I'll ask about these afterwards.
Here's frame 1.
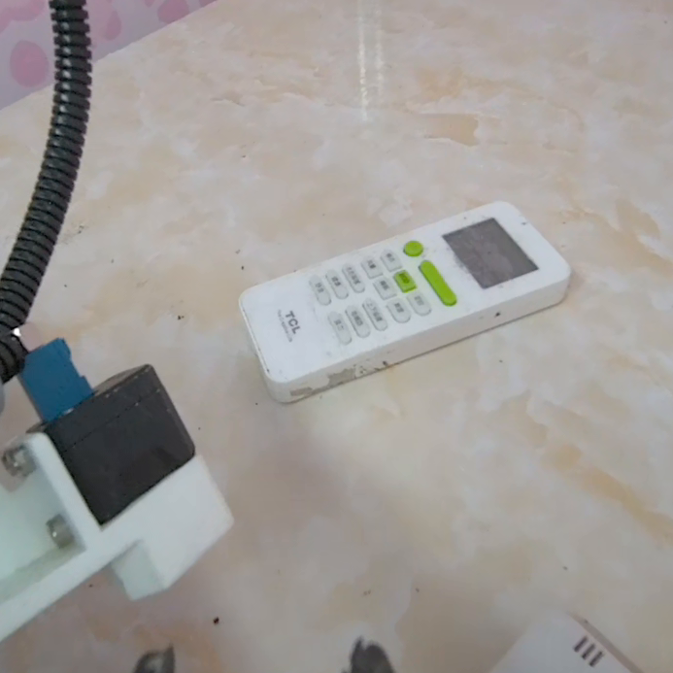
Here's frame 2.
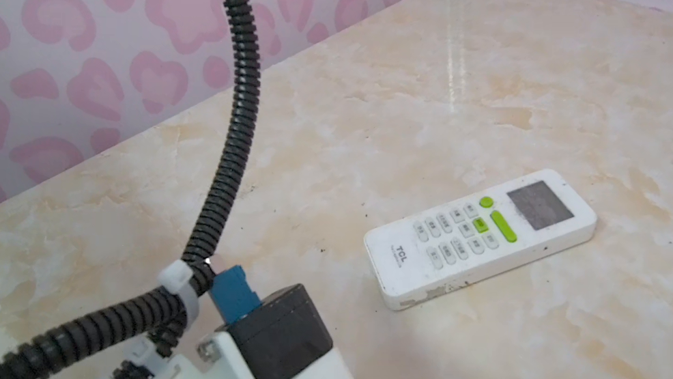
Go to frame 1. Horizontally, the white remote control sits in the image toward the right.
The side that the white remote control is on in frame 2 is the right.
